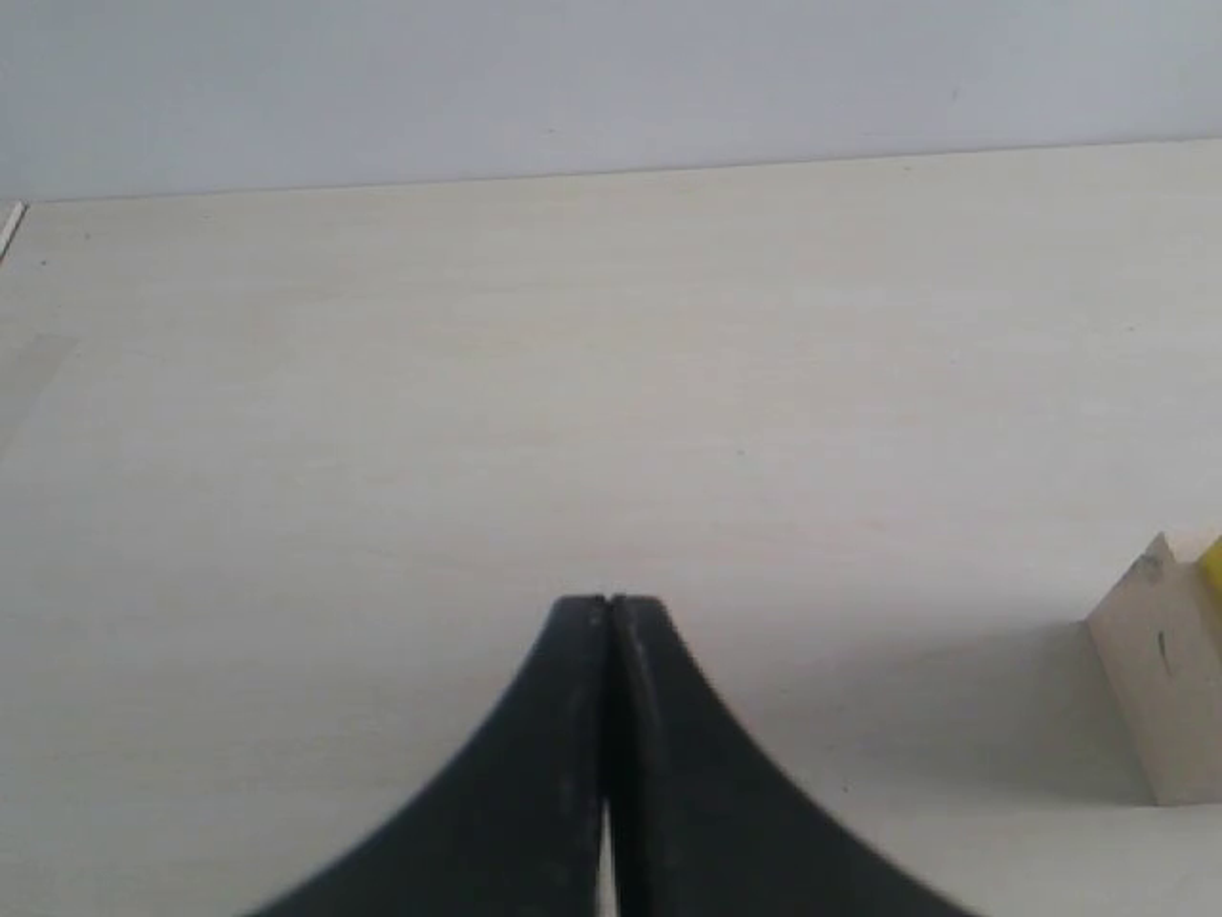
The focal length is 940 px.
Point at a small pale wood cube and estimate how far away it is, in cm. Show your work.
Location: (1156, 629)
Edges: (1155, 539), (1155, 793)
Size in pixels = 793 - 539 = 254 px
Actual size: about 10.3 cm
Depth = focal length * actual size / size in pixels = 940 * 10.3 / 254 = 38.1 cm
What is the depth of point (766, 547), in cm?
45.5
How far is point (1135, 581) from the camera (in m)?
0.384
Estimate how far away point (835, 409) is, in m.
0.505
